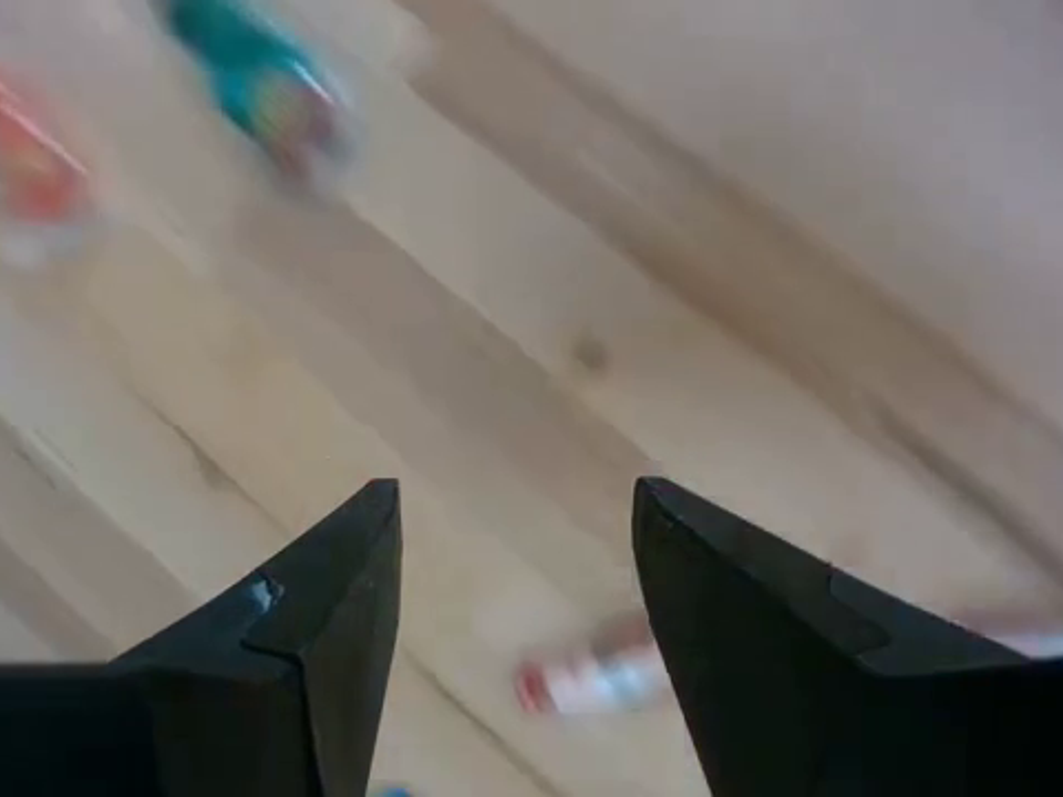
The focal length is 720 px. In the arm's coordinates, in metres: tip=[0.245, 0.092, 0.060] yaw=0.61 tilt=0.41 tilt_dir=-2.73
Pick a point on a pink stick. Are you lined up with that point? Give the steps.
Pink stick: at (594, 678)
Where the gripper would land: (625, 402)
Error right in the image ≈ -0.003 m
Error up in the image ≈ -0.074 m
Image right, in the arm's axes = (cos(yaw), sin(yaw)) = (cos(0.61), sin(0.61)) = (0.820, 0.573)
Image up, in the arm's axes = (-sin(yaw), cos(yaw)) = (-0.573, 0.820)
Move = error right × image right + error up × image up = -0.003 × (0.820, 0.573) + (-0.074) × (-0.573, 0.820) = (0.040, -0.062) m
Target = tip + move = (0.245, 0.092) + (0.040, -0.062) = (0.285, 0.030) m
Length of the move = √(0.040² + (-0.062)²) = 0.074 m
Lined up (within 0.02 m)? 0.074 ≥ 0.02, so no
